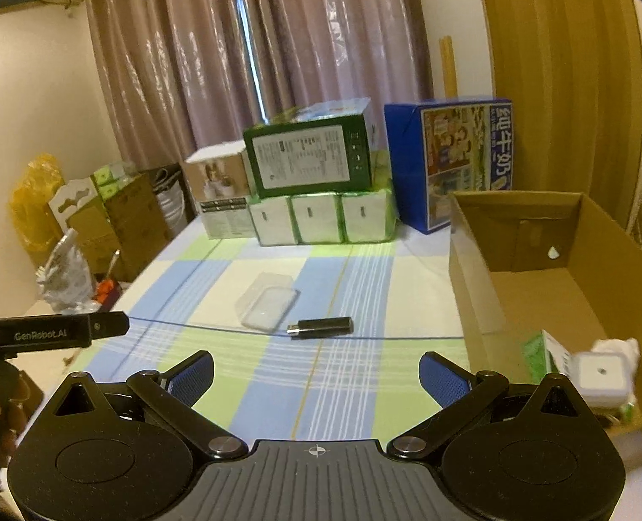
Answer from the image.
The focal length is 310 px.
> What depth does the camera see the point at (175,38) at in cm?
Approximately 121.6 cm.
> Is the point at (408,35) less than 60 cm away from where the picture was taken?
No.
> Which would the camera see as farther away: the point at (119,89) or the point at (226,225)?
The point at (119,89).
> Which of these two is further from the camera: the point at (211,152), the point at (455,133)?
The point at (211,152).
